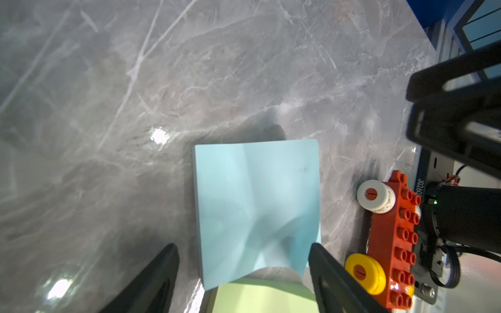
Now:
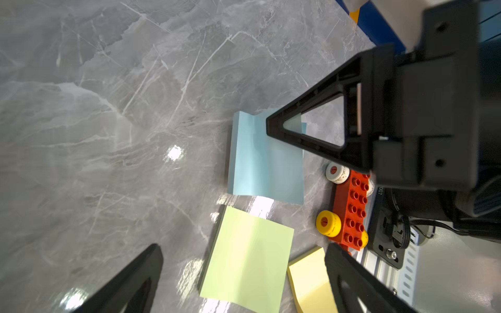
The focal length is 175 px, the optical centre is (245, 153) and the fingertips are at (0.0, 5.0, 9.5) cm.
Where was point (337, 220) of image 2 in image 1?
[380, 273]
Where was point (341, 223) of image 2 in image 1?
[385, 276]
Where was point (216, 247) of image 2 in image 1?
out of view
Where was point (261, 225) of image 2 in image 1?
[274, 299]
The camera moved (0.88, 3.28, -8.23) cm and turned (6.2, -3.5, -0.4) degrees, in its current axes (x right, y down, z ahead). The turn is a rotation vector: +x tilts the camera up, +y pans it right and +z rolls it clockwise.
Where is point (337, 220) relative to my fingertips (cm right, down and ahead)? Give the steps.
Same point in image 1: (380, 273)
Lens distortion: small
With the camera's turn undone = (380, 273) rotated by (-6.2, 3.5, 0.4) degrees = (410, 312)
Disparity in y = 312 − 220 = 92 px
Pixels from centre = 312 − 153 = 159 px
Depth = (focal length × move down − pixels from centre × move ahead) / disparity = (175 × 3.28 − 159 × (-8.23)) / 92 = (574 − (-1308.57)) / 92 = 1882.57 / 92 = 20.5 cm
Right of the camera ≈ 10.9 cm
Down from the camera ≈ 7.3 cm
From the fingertips = (right, down, depth) − fingertips = (10.9, 7.3, 20.5) − (0.0, 5.0, 9.5) = (10.9, 2.3, 11.0) cm
Between the fingers? no
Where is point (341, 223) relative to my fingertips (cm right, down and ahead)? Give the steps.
Same point in image 1: (385, 276)
Lens distortion: small
With the camera's turn undone = (385, 276) rotated by (-6.2, 3.5, 0.4) degrees = (417, 316)
Disparity in y = 316 − 223 = 93 px
Pixels from centre = 316 − 153 = 163 px
Depth = (focal length × move down − pixels from centre × move ahead) / disparity = (175 × 3.28 − 163 × (-8.23)) / 93 = (574 − (-1341.49)) / 93 = 1915.49 / 93 = 20.6 cm
Right of the camera ≈ 11.4 cm
Down from the camera ≈ 7.7 cm
From the fingertips = (right, down, depth) − fingertips = (11.4, 7.7, 20.6) − (0.0, 5.0, 9.5) = (11.4, 2.7, 11.1) cm
Between the fingers? no
